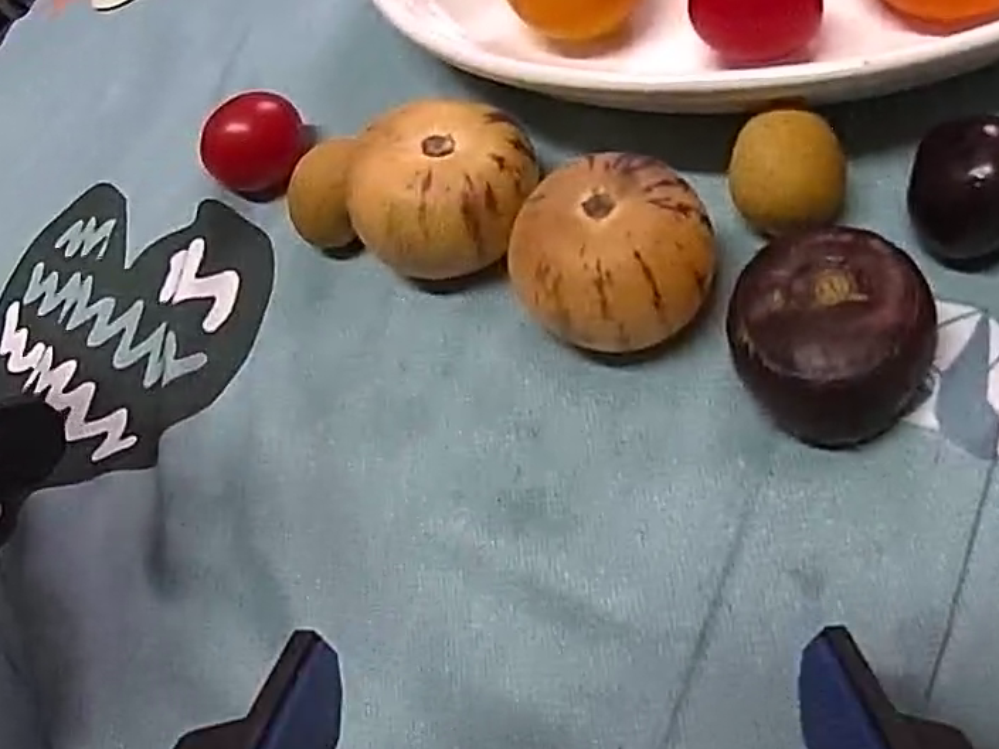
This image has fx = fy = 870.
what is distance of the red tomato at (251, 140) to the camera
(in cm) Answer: Roughly 23 centimeters.
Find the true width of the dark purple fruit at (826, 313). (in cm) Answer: Roughly 4 centimeters.
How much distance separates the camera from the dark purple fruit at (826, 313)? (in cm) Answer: Roughly 15 centimeters.
